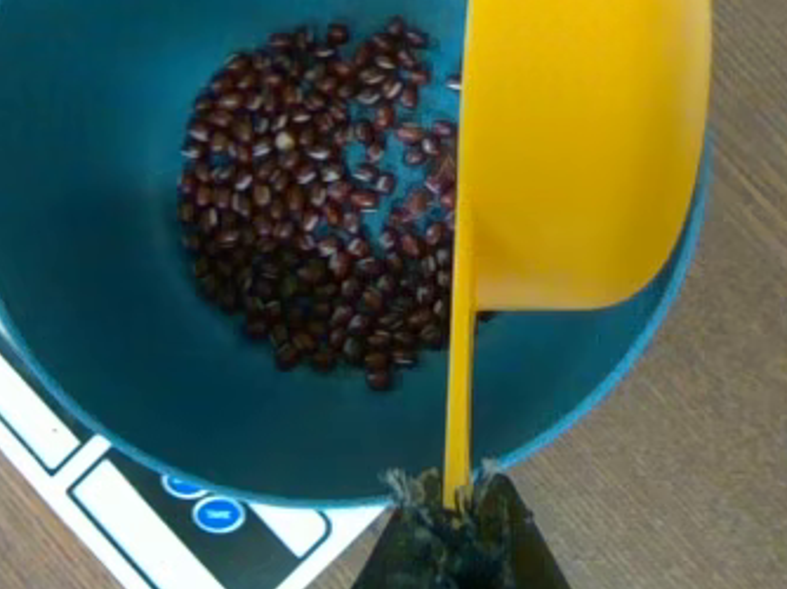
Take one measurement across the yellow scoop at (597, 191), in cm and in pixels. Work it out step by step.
Actual span: about 3.1 cm
Edges: (458, 182), (688, 197)
Apparent span = sqrt((688 - 458)^2 + (197 - 182)^2) = 230 px
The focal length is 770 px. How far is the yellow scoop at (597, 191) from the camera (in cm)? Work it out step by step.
Depth = focal length * actual span / apparent span = 770 * 3.1 / 230 = 10.4 cm
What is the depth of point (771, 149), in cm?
28.5
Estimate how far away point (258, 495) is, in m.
0.160
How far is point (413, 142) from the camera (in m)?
0.235
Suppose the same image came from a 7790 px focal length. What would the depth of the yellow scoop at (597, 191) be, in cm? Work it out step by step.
Depth = focal length * actual span / apparent span = 7790 * 3.1 / 230 = 105.0 cm
